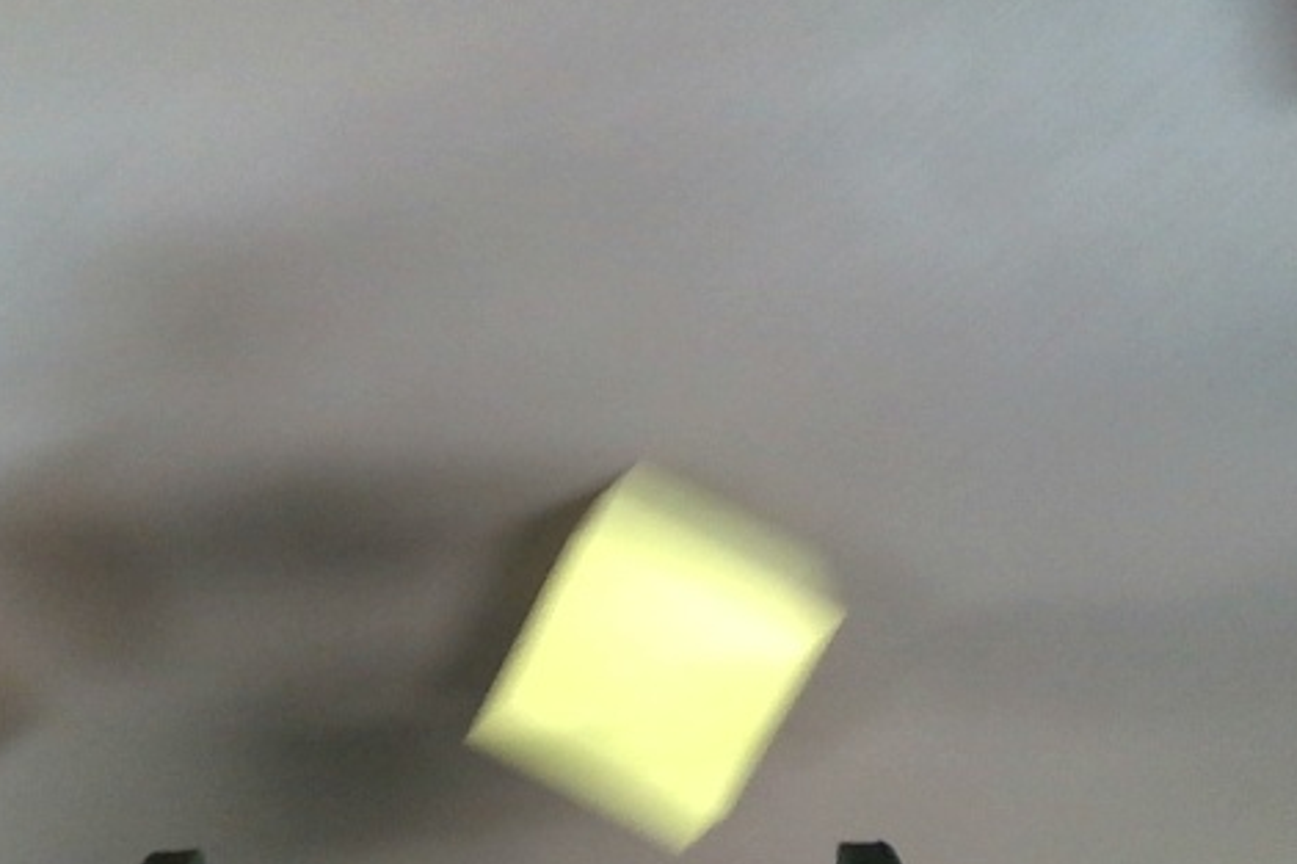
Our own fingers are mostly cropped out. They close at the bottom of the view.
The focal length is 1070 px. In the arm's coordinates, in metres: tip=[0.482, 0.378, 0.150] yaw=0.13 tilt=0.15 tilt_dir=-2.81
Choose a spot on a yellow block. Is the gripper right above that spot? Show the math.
Yellow block: at (674, 639)
Where the gripper would land: (597, 681)
Offset right in the picture ≈ 0.018 m
Offset up in the picture ≈ 0.011 m
Picture right, in the arm's axes = (cos(yaw), sin(yaw)) = (cos(0.13), sin(0.13)) = (0.992, 0.130)
Picture up, in the arm's axes = (-sin(yaw), cos(yaw)) = (-0.130, 0.992)
Move = offset right · picture right + offset up · picture up = 0.018 · (0.992, 0.130) + 0.011 · (-0.130, 0.992) = (0.016, 0.013) m
Goal = tip + move = (0.482, 0.378) + (0.016, 0.013) = (0.498, 0.391) m
Distance to move = √(0.016² + 0.013²) = 0.021 m
Lined up (within 0.02 m)? 0.021 ≥ 0.02, so no
